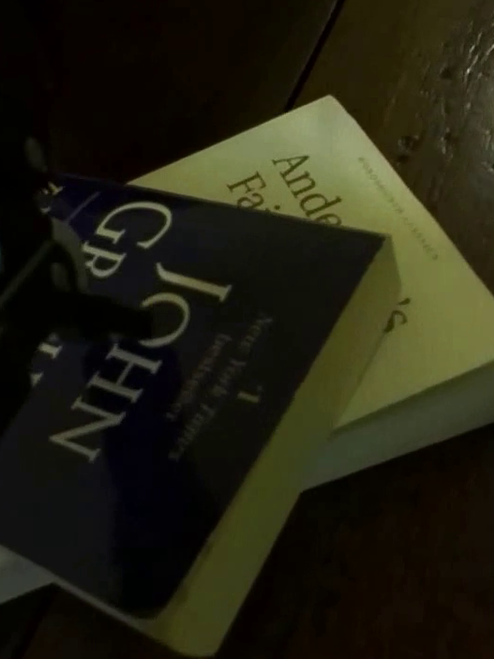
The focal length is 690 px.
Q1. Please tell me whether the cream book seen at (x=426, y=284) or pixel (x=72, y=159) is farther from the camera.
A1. pixel (x=72, y=159)

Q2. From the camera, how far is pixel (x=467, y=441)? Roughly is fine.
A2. roughly 196 millimetres

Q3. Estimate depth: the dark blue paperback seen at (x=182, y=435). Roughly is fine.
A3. roughly 147 millimetres

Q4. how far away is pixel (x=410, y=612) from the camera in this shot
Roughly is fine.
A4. roughly 169 millimetres

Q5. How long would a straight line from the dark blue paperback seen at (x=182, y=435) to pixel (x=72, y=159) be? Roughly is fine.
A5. roughly 200 millimetres

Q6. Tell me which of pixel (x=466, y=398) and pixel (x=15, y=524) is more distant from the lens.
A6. pixel (x=466, y=398)

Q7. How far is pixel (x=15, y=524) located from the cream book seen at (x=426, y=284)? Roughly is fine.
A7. roughly 124 millimetres

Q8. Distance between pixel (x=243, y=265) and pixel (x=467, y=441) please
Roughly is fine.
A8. roughly 82 millimetres

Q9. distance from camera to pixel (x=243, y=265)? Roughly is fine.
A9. roughly 175 millimetres

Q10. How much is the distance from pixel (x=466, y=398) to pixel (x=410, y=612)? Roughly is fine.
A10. roughly 56 millimetres

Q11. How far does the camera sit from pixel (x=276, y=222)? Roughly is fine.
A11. roughly 182 millimetres

